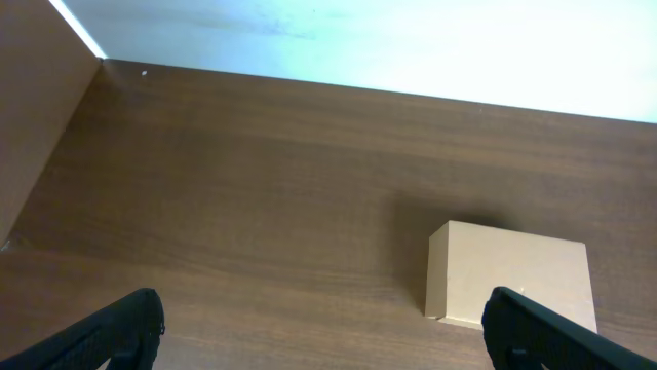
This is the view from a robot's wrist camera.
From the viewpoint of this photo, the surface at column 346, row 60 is 65.3 cm away.
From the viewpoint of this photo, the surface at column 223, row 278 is 54.6 cm away.
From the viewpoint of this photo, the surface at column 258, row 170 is 63.1 cm away.
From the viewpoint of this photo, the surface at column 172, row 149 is 64.7 cm away.
